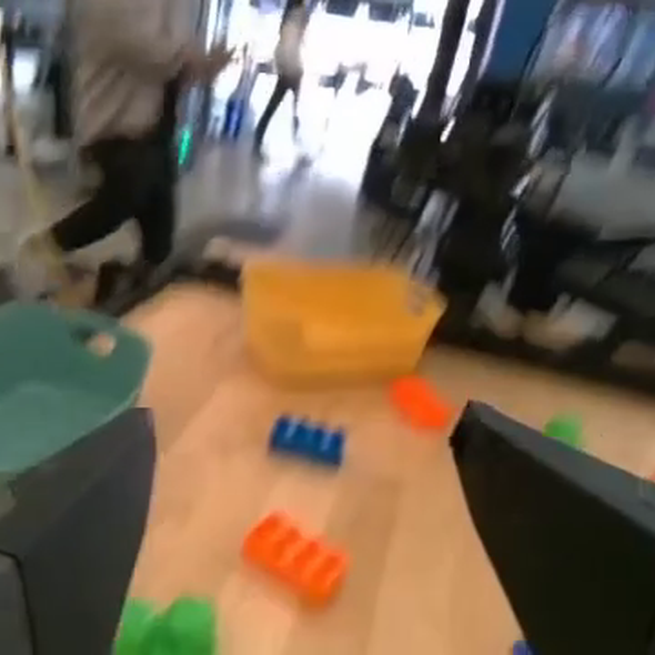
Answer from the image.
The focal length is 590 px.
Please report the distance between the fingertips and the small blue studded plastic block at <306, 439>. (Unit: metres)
Approx. 0.396 m.
